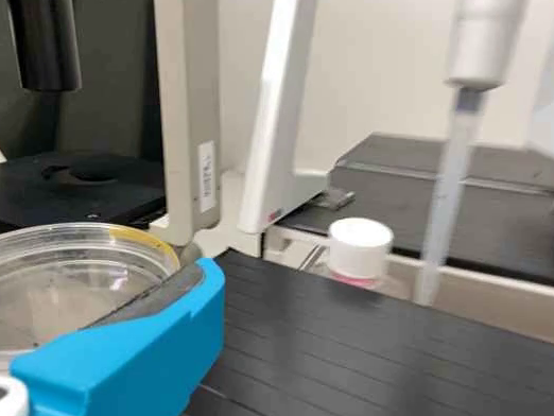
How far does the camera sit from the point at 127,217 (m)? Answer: 0.366 m, roughly.
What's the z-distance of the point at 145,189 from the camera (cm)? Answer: I'd estimate 41.8 cm.
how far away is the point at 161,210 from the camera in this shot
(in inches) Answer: It's 15.7 in away.
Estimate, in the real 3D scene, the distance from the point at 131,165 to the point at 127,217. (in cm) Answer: Somewhere around 14.3 cm.
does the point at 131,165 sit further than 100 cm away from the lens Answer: no
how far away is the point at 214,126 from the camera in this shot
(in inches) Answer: Roughly 14.1 in.
